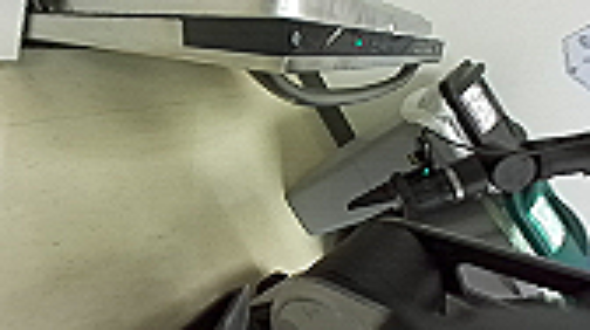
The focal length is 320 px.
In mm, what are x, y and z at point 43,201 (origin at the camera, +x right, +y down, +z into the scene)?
(-554, 82, 703)

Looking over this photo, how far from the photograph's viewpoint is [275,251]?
1.056m

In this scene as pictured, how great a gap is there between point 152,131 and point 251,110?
1.400 feet

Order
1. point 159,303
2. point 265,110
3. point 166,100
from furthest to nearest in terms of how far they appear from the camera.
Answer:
1. point 265,110
2. point 166,100
3. point 159,303

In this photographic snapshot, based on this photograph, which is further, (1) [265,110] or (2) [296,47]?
(1) [265,110]

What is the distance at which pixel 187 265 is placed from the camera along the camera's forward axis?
2.783 ft

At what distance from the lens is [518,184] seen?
1.587ft

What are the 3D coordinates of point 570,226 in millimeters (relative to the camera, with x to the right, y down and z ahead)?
(795, 177, 917)

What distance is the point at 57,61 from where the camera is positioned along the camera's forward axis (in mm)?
839

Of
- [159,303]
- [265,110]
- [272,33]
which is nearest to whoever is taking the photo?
[272,33]

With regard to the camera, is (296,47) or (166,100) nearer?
(296,47)

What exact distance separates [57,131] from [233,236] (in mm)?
531

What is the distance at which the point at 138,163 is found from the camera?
87.4 centimetres

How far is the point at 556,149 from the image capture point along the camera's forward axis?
0.477m

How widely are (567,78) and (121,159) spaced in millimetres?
1369

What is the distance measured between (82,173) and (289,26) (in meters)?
0.704

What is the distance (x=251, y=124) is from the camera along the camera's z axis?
1234 mm

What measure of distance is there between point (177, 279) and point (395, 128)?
2.273 feet

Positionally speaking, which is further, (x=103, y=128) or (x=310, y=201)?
(x=310, y=201)

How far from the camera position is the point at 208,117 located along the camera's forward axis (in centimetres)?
110.6

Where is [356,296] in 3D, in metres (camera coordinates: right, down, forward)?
(0.064, 0.137, 0.331)

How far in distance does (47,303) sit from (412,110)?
909 mm

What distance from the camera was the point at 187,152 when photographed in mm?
988
